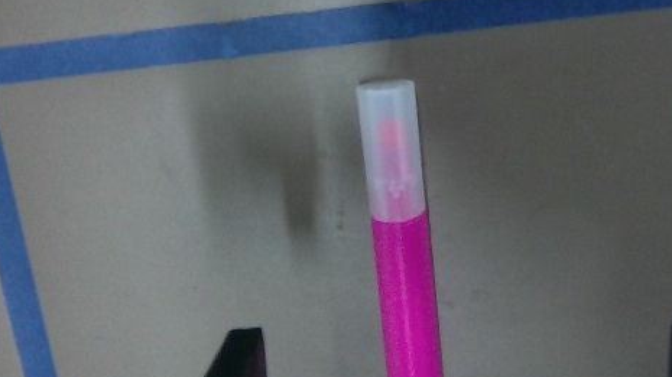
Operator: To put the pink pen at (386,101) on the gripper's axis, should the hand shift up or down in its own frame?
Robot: Up.
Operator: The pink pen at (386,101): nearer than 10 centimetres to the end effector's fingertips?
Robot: Yes.
